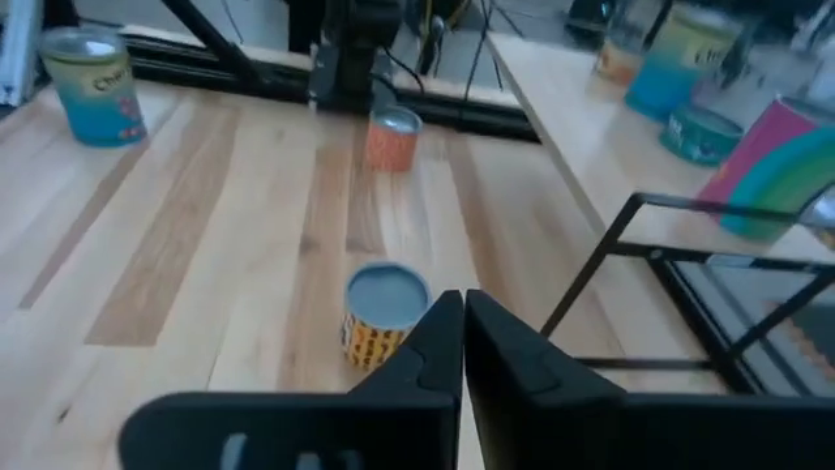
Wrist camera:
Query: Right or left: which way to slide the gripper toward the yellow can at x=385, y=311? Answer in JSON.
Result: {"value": "left"}
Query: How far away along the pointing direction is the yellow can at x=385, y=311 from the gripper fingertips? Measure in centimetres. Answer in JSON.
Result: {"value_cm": 17.4}
